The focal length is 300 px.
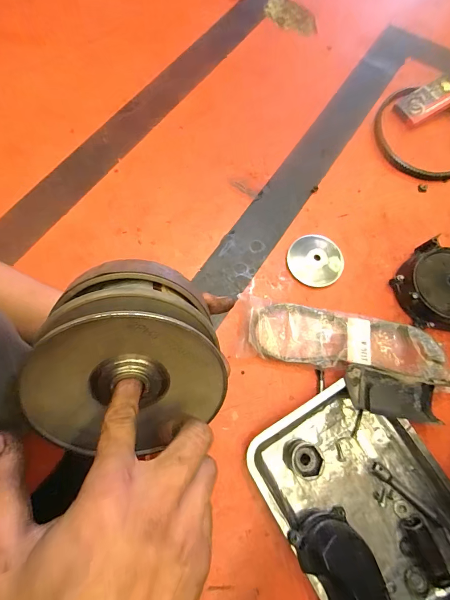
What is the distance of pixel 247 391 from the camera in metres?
0.548

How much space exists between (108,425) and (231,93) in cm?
82.3

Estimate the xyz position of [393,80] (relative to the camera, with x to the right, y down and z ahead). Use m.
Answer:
(0.454, -0.592, 0.788)

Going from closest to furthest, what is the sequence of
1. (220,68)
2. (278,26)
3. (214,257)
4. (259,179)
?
(214,257), (259,179), (220,68), (278,26)

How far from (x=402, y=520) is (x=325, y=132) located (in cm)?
81.2

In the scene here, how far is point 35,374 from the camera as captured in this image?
184mm

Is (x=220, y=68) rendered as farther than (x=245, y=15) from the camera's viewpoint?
No

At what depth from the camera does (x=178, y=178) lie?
67.7 cm

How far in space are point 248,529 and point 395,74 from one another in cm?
110.4

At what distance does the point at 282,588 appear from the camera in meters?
0.457

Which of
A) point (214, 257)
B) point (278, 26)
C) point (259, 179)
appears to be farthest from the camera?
point (278, 26)

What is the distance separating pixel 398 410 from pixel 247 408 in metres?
0.247

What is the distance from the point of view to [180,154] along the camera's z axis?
692 mm

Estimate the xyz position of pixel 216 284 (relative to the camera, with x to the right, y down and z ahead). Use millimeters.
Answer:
(-18, -32, 595)

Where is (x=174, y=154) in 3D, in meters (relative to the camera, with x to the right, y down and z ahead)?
(-0.120, -0.345, 0.693)

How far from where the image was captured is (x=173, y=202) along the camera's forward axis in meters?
0.656

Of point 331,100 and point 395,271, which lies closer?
point 395,271

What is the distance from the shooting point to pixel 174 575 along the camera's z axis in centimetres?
15.4

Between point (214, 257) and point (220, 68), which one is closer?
point (214, 257)

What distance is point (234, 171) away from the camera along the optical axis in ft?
2.244

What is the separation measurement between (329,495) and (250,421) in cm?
16.7

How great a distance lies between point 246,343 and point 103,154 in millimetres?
566

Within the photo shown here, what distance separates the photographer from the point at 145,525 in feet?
0.500
